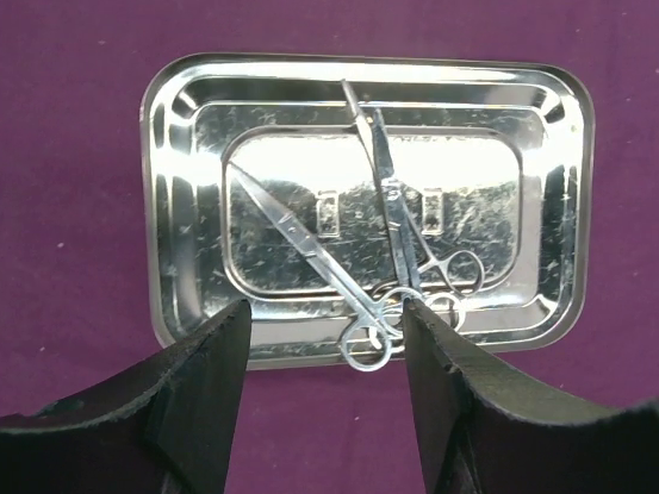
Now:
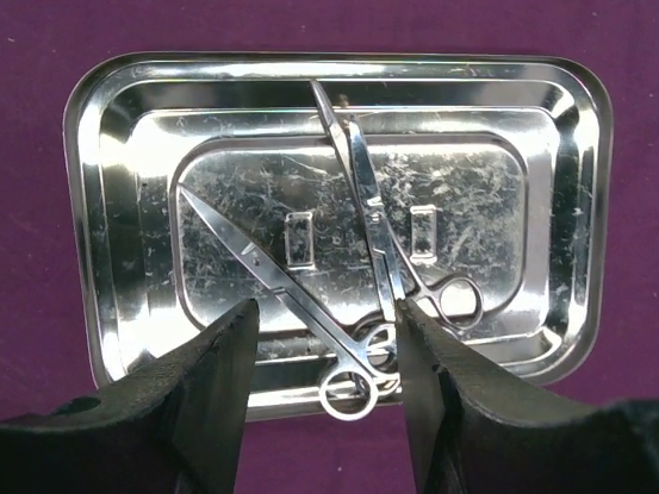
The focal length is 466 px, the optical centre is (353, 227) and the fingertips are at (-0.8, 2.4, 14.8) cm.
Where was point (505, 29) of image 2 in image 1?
[503, 41]
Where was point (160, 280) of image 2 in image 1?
[209, 244]
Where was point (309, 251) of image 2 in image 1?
[335, 223]
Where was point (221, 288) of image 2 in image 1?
[260, 252]
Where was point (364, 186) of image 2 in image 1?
[383, 168]
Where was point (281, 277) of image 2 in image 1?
[312, 245]
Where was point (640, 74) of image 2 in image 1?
[618, 81]
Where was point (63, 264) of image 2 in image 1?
[131, 227]
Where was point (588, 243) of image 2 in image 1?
[575, 225]
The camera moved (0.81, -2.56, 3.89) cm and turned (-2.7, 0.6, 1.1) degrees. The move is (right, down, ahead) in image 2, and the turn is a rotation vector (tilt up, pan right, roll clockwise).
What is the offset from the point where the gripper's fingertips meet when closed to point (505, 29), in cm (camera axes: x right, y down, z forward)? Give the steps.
Match in image 1: (503, 41)
Lens distortion: small
Without the rotation = (503, 41) rotated by (2.7, -0.6, -1.1) degrees = (497, 13)
Disparity in y = 13 - 29 = -16 px
Pixels from centre = 13 - 227 = -214 px
Depth = (focal length * move down - pixels from centre * move ahead) / disparity = (466 * (-2.56) - (-214) * 3.89) / (-16) = (-1192.96 - (-832.46)) / (-16) = -360.5 / (-16) = 22.5 cm
Right of the camera = (x - centre x) * depth / focal length = (505 - 353) * 22.5 / 466 = 7.3 cm
Down from the camera = (y - centre y) * depth / focal length = (29 - 227) * 22.5 / 466 = -9.6 cm
Offset = (right, down, depth) - fingertips = (7.3, -9.6, 22.5) - (-0.8, 2.4, 14.8) = (8.1, -12.0, 7.7) cm
Between the fingers? no
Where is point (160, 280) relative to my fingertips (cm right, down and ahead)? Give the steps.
Match in image 1: (209, 244)
Lens distortion: small
Without the rotation = (209, 244) rotated by (2.7, -0.6, -1.1) degrees = (204, 225)
Disparity in y = 225 - 280 = -55 px
Pixels from centre = 225 - 227 = -2 px
Depth = (focal length * move down - pixels from centre * move ahead) / disparity = (466 * (-2.56) - (-2) * 3.89) / (-55) = (-1192.96 - (-7.78)) / (-55) = -1185.18 / (-55) = 21.5 cm
Right of the camera = (x - centre x) * depth / focal length = (160 - 353) * 21.5 / 466 = -8.9 cm
Down from the camera = (y - centre y) * depth / focal length = (280 - 227) * 21.5 / 466 = 2.4 cm
Offset = (right, down, depth) - fingertips = (-8.9, 2.4, 21.5) - (-0.8, 2.4, 14.8) = (-8.1, 0.0, 6.7) cm
Between the fingers? no
